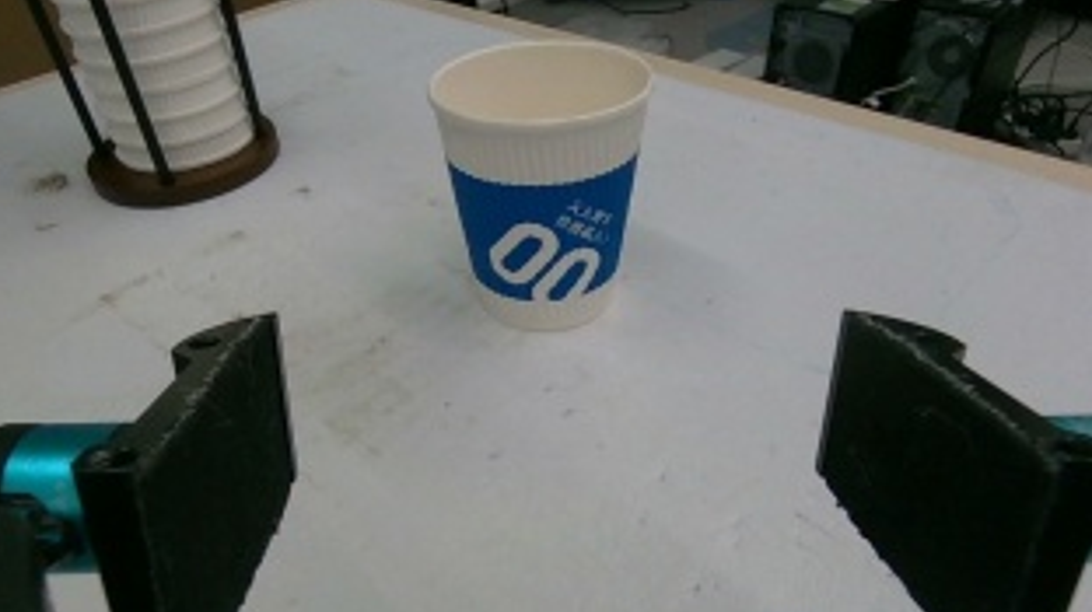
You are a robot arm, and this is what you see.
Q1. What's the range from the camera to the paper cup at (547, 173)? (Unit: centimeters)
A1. 25.4

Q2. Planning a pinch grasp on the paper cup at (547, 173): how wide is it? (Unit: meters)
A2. 0.064

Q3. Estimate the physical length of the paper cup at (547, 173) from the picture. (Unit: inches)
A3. 4.3

